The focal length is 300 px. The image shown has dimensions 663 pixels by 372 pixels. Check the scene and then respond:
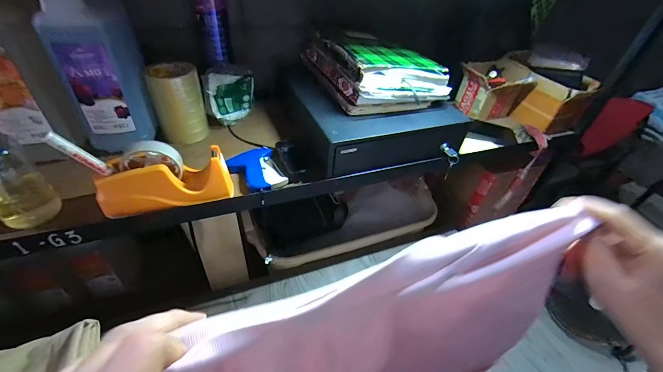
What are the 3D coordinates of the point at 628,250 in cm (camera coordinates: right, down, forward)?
(25.5, 5.5, 25.7)

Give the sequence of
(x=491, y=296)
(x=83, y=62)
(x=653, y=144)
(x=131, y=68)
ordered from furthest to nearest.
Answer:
1. (x=653, y=144)
2. (x=131, y=68)
3. (x=83, y=62)
4. (x=491, y=296)

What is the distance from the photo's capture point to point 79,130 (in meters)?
0.579

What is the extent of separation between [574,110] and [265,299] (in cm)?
95.7

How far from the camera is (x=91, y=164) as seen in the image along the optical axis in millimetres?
434

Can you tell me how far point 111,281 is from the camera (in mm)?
832

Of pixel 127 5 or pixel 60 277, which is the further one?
pixel 60 277

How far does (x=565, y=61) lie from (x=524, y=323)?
773mm

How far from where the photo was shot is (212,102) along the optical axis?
0.673m

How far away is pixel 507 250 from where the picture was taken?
0.792 feet

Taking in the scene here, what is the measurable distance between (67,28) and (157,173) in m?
0.256

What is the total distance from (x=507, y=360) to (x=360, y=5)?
101.3cm

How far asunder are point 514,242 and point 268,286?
595mm

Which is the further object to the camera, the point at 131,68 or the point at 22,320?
the point at 22,320

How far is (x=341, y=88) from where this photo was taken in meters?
0.629

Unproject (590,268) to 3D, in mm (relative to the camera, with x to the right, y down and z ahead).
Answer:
(238, 76, 275)

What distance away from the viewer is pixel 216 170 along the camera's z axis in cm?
49.9

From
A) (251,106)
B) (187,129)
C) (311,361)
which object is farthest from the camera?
(251,106)

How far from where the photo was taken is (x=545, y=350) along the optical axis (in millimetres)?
660

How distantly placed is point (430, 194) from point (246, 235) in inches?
22.28

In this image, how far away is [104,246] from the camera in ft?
2.535

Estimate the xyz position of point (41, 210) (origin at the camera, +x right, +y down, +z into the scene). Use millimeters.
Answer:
(-476, 40, 492)

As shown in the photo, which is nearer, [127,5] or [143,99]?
[143,99]
